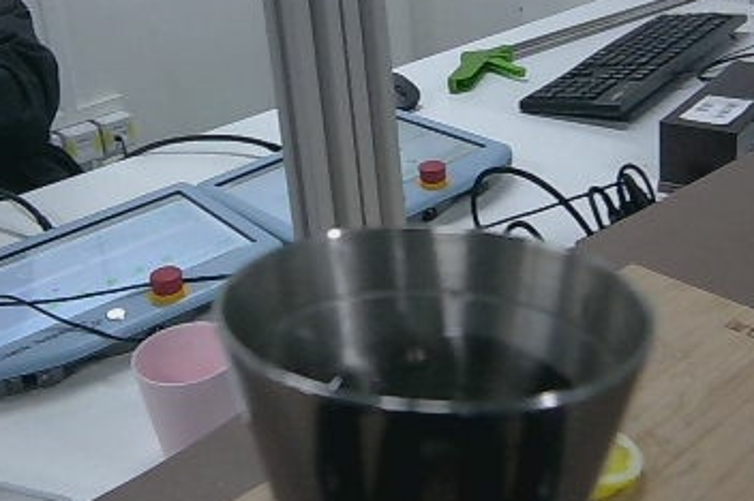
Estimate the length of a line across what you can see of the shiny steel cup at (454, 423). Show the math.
True size ≈ 6.0 cm
Edges: (251, 423), (617, 423)
Size in the image = 617 - 251 = 366 px
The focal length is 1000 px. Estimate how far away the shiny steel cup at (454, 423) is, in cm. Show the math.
Depth = focal length * true size / size in the image = 1000 * 6.0 / 366 = 16.4 cm
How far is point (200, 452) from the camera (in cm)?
54.3
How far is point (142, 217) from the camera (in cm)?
101.6
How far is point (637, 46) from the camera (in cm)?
143.3
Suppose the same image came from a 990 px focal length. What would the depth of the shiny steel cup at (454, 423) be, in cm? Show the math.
Depth = focal length * true size / size in the image = 990 * 6.0 / 366 = 16.2 cm
